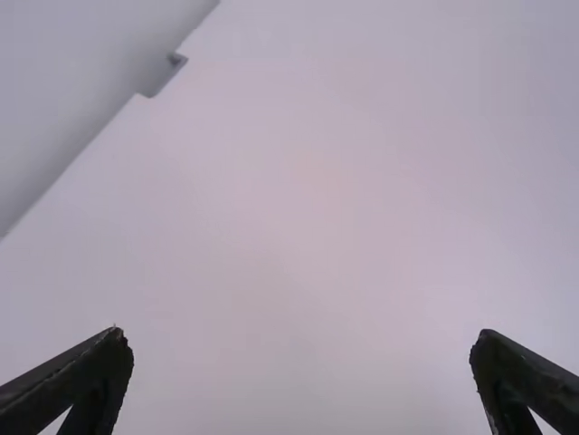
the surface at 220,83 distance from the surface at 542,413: 37.3 cm
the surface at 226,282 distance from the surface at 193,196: 9.1 cm
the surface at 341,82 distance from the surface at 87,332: 30.1 cm
